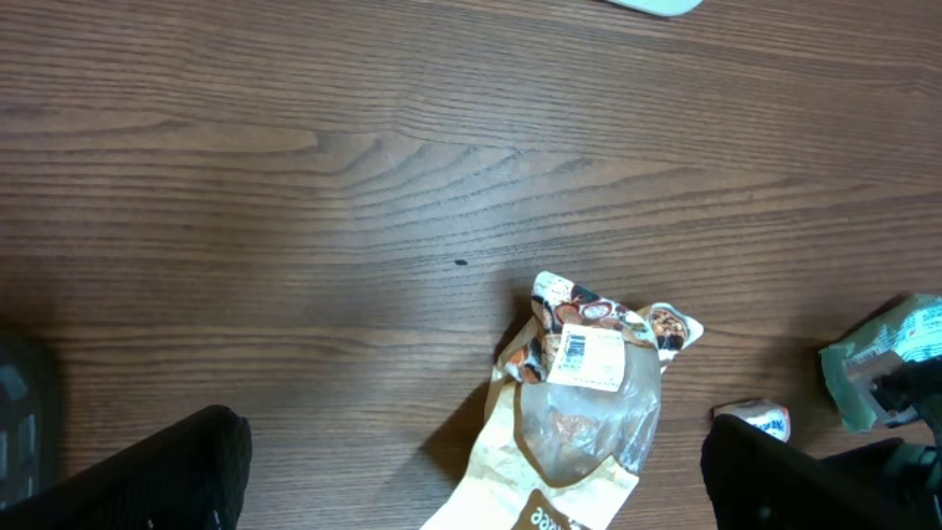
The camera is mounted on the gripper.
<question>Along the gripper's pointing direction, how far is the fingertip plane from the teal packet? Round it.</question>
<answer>Looks like 25 centimeters.</answer>
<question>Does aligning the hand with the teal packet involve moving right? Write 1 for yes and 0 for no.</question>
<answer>1</answer>
